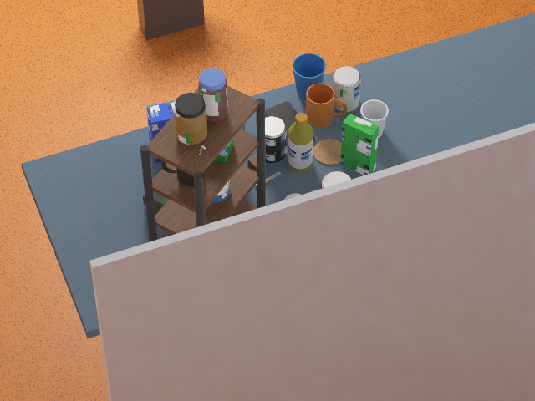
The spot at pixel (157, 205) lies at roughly 4.33 m from the camera.
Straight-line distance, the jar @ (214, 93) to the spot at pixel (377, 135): 0.60 m.
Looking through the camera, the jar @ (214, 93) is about 3.92 m away.
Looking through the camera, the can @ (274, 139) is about 4.40 m away.
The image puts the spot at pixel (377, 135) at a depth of 4.36 m.
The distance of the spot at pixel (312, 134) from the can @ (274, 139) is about 0.10 m.
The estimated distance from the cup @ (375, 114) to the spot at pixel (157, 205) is 0.65 m.
